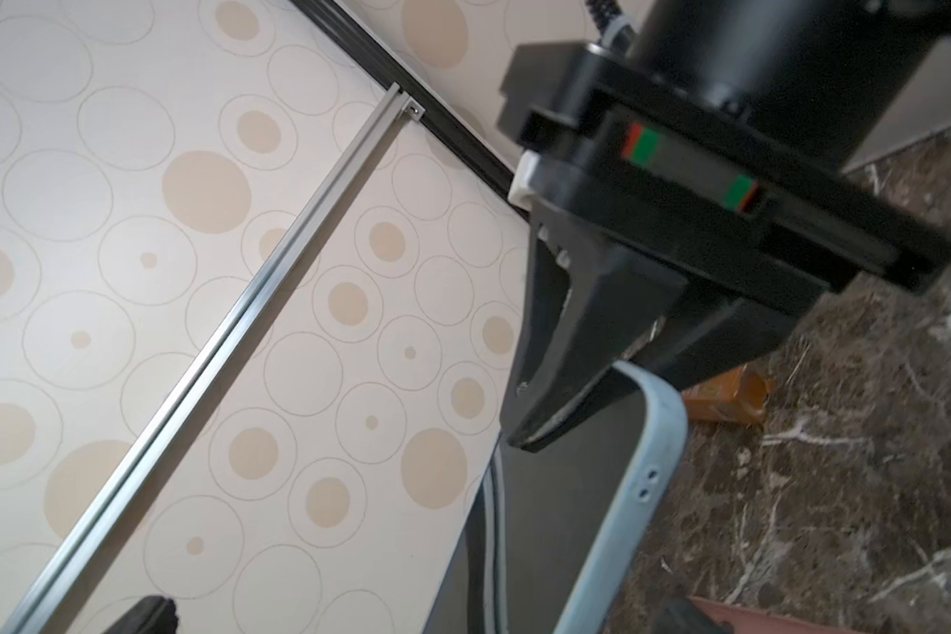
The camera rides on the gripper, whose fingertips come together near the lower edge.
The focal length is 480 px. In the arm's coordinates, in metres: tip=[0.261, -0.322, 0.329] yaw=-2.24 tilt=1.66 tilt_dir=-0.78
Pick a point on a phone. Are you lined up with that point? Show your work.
Phone: pixel (587, 548)
Spot straight below the gripper: below the picture
Offset right in the picture ≈ 0.025 m
Offset up in the picture ≈ 0.023 m
Picture right, in the arm's axes = (cos(yaw), sin(yaw)) = (cos(-2.24), sin(-2.24)) = (-0.620, -0.784)
Picture up, in the arm's axes = (-sin(yaw), cos(yaw)) = (0.784, -0.620)
Move = offset right * picture right + offset up * picture up = 0.025 * (-0.620, -0.784) + 0.023 * (0.784, -0.620) = (0.003, -0.034) m
Target = tip + move = (0.261, -0.322) + (0.003, -0.034) = (0.264, -0.356) m
Distance to move = sqrt(0.003^2 + (-0.034)^2) = 0.034 m
Lined up (within 0.02 m)? 0.034 >= 0.02, so no
